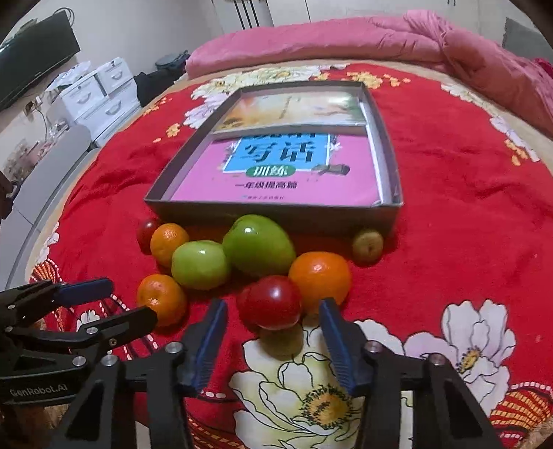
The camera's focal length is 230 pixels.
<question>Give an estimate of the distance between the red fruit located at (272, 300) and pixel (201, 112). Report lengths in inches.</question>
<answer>Around 15.5 in.</answer>
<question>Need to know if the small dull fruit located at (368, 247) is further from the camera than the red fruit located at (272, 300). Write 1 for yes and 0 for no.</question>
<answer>1</answer>
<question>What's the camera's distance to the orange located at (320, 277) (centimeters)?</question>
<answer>12.8 cm from the camera.</answer>
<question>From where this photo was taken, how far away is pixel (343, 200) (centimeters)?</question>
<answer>Its depth is about 18.6 cm.</answer>
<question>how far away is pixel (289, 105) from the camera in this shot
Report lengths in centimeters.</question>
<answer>I'd estimate 31.5 cm.</answer>
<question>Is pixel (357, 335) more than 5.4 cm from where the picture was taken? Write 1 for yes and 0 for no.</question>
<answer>1</answer>
